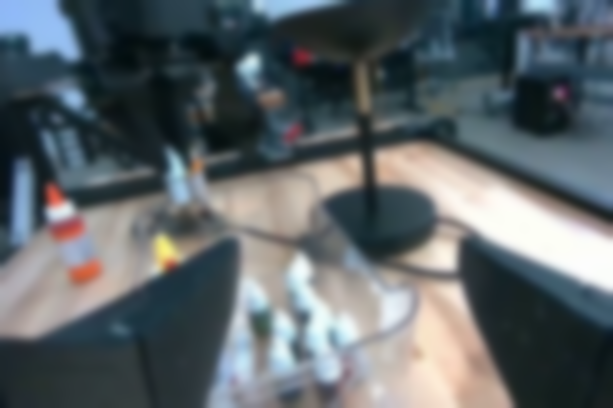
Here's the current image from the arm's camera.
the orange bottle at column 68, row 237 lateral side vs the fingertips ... left
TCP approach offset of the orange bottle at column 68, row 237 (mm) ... 298
